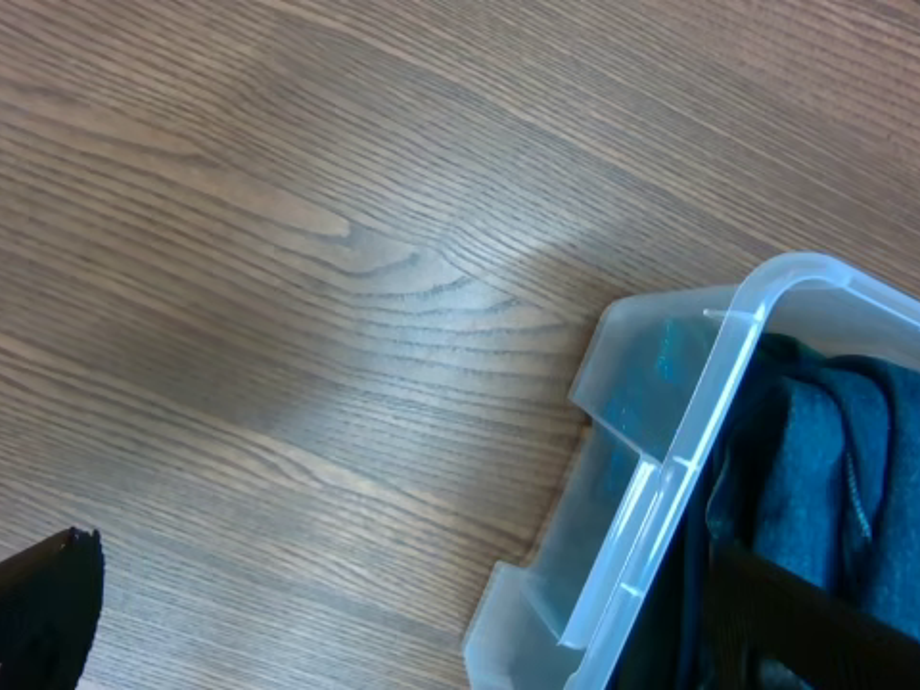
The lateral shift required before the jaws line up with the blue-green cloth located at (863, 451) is 18 cm to the right.
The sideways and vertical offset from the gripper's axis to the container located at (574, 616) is 7 cm to the right and 13 cm down.
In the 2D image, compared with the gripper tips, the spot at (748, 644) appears lower.
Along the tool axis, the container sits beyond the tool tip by 10 cm.
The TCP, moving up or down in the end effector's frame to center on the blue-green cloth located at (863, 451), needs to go 7 cm down.
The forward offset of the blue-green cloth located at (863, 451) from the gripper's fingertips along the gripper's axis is 12 cm.
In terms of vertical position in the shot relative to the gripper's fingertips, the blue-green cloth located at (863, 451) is further up.
